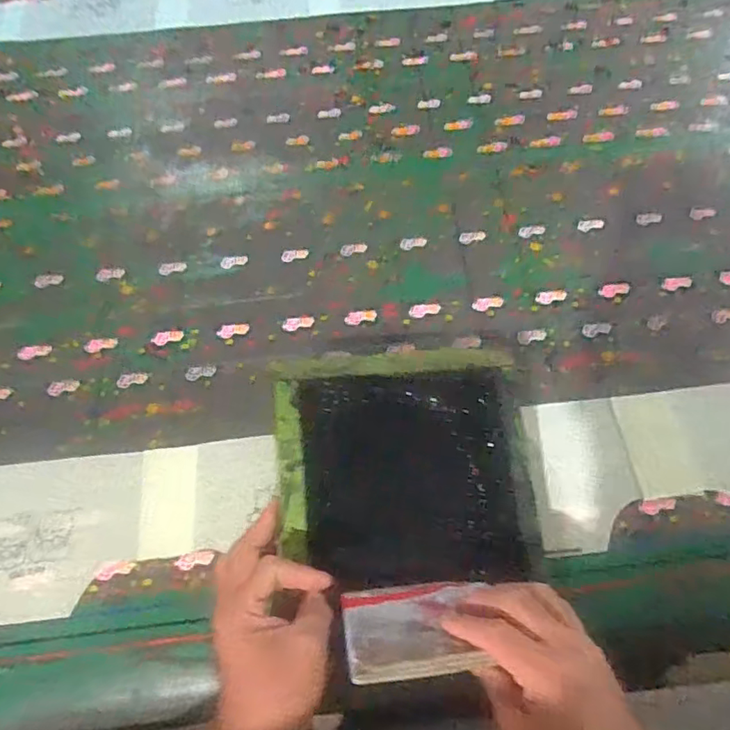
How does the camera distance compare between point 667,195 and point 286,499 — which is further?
point 667,195

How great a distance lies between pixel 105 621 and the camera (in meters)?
0.51

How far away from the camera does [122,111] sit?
839mm

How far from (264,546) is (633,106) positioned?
0.80 metres

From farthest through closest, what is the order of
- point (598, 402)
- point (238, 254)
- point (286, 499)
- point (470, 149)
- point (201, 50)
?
point (201, 50) → point (470, 149) → point (238, 254) → point (598, 402) → point (286, 499)

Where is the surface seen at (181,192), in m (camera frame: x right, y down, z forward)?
(-0.254, -0.238, 0.754)

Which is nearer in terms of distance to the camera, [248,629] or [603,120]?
[248,629]

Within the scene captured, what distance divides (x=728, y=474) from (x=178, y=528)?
55.4 cm

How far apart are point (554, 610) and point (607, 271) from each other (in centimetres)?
43.8

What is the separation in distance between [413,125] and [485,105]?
117 millimetres

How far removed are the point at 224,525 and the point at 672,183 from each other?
711 mm

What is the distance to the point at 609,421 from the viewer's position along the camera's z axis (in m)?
0.57

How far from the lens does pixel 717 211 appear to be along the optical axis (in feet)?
2.34

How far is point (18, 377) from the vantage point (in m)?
0.63

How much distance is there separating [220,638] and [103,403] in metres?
0.32

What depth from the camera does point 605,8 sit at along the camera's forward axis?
36.32 inches

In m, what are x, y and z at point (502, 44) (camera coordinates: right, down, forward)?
(0.220, -0.514, 0.876)

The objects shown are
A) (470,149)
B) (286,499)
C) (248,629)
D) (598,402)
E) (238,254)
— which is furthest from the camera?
(470,149)

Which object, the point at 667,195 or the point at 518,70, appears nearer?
the point at 667,195

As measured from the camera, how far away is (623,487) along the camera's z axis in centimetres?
54.5

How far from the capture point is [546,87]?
829 millimetres

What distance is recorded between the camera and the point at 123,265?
2.287 ft

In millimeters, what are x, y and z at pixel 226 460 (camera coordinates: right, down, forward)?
(-146, 100, 573)
